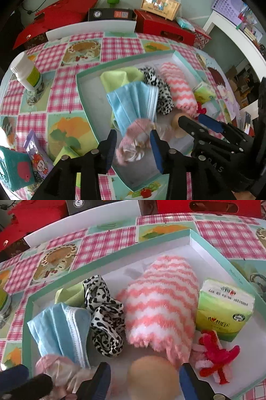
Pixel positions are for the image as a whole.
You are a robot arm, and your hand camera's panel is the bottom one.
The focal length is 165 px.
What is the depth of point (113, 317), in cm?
15.6
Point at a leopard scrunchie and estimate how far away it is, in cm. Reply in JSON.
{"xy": [105, 321], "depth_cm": 14.5}
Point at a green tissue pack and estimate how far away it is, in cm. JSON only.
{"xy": [223, 308], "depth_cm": 12.2}
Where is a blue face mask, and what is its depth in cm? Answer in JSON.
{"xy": [60, 329], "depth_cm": 15.4}
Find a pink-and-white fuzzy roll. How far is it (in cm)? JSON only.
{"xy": [162, 311], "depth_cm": 13.7}
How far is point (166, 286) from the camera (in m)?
0.16
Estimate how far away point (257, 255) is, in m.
0.22
